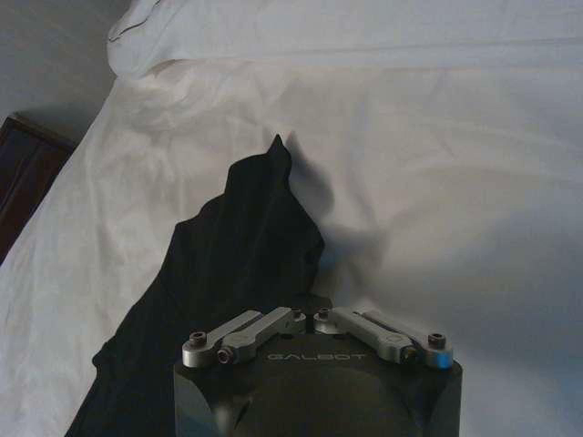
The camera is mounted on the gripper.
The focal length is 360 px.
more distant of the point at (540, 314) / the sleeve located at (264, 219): the sleeve located at (264, 219)
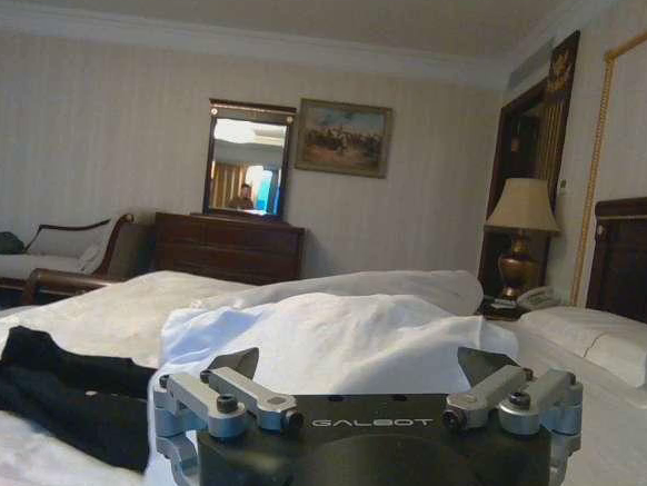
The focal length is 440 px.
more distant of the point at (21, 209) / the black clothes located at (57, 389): the point at (21, 209)
